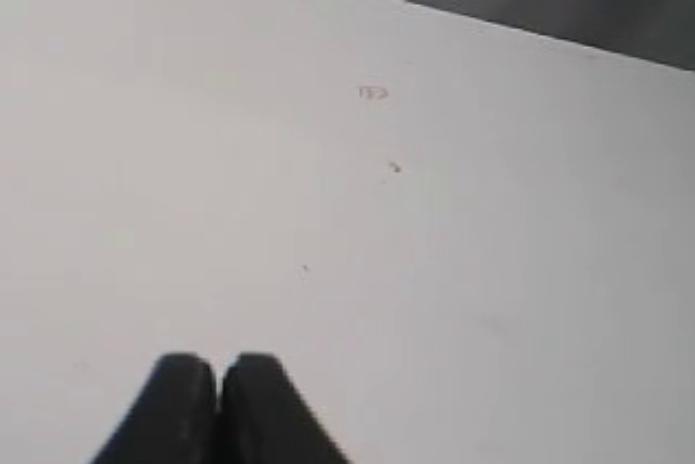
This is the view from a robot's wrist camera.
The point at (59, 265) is 0.0 centimetres above the table.
